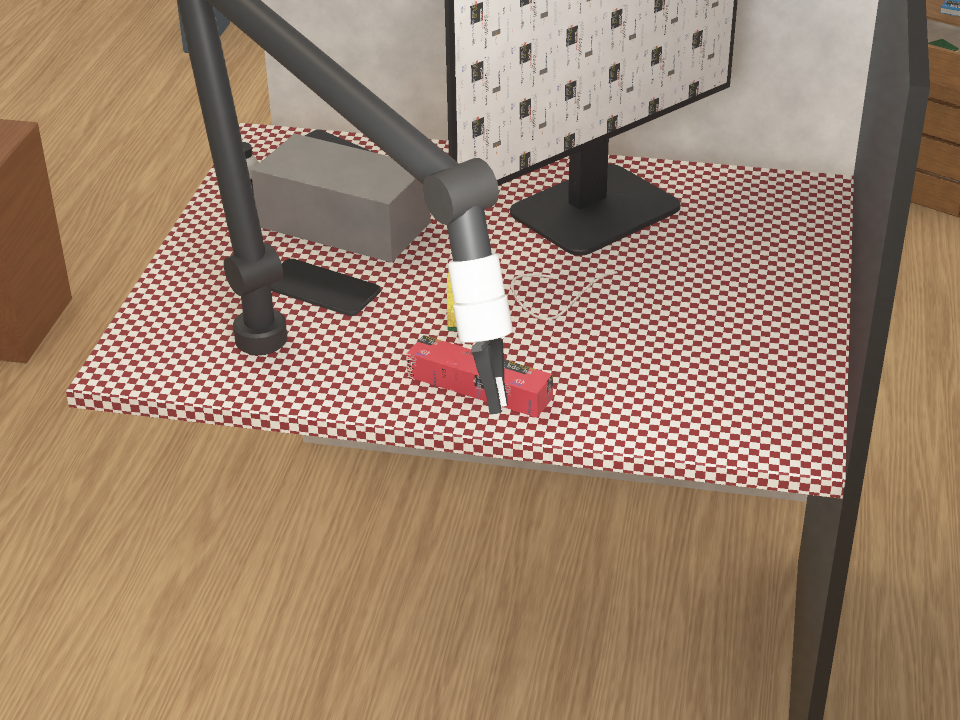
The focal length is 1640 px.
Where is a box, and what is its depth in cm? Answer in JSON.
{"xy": [339, 197], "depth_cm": 232.8}
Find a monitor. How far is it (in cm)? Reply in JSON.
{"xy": [578, 99], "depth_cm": 231.4}
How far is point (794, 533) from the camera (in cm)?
310.2
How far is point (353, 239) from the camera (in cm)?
236.1
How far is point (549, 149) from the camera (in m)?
2.324
